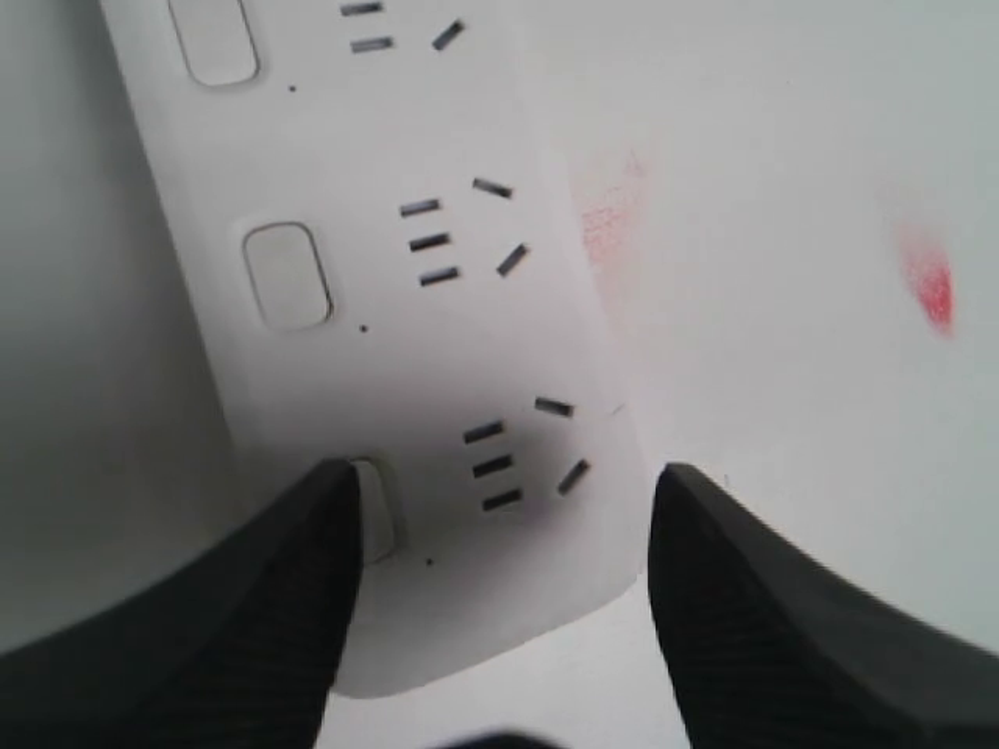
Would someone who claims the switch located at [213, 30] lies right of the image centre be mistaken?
yes
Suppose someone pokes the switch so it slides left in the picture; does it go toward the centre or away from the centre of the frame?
away from the centre
